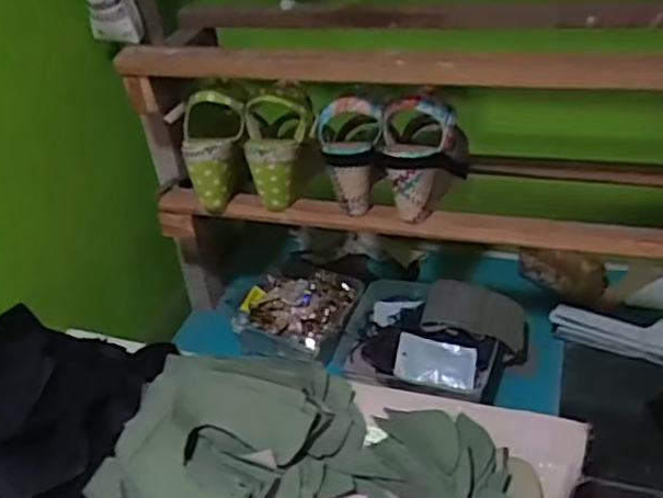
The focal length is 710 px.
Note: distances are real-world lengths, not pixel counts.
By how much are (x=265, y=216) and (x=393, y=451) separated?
1.138ft

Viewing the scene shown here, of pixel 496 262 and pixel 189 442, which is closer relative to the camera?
pixel 189 442

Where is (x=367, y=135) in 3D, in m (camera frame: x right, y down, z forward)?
(0.049, -0.154, 0.961)

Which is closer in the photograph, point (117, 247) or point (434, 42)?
point (434, 42)

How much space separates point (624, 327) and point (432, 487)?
17.98 inches

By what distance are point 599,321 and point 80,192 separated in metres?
0.735

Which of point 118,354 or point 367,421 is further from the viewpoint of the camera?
point 118,354

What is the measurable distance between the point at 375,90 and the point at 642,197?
388 mm

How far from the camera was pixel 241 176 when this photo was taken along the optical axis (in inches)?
34.81

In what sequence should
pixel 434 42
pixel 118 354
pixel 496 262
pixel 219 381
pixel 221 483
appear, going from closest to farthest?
pixel 221 483, pixel 219 381, pixel 118 354, pixel 434 42, pixel 496 262

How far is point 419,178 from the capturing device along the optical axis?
2.601 ft

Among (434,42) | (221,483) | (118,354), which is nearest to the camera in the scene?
(221,483)

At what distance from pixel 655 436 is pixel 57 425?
0.680 m

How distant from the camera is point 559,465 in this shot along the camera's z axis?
0.670 meters

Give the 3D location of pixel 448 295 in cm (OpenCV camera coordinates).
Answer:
(15.9, 6.3, 96.1)

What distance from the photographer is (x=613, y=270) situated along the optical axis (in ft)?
3.573

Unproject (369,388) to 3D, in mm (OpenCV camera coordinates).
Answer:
(41, 151, 764)

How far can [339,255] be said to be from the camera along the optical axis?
123.1cm

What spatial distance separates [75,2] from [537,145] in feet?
2.287

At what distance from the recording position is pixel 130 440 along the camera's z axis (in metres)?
0.690

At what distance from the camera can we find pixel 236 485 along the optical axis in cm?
61.8

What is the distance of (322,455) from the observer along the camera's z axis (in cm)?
68.4

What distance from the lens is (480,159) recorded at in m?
0.951
